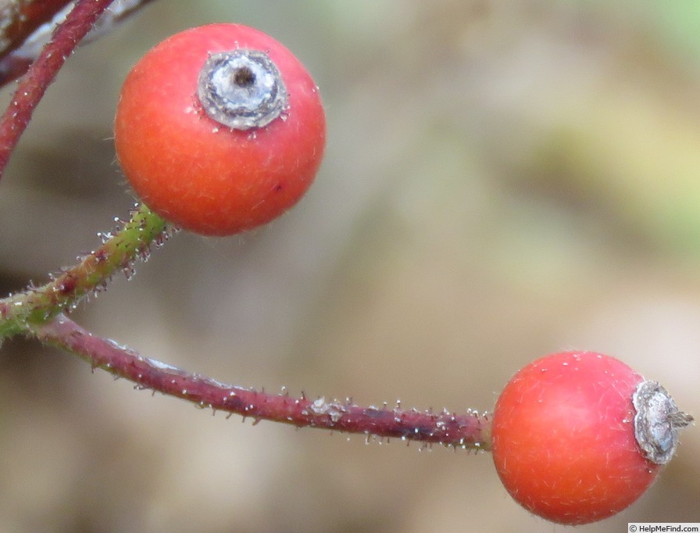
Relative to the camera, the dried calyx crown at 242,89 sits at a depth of 4cm.
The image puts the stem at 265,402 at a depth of 4cm.
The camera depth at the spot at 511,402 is 4cm.
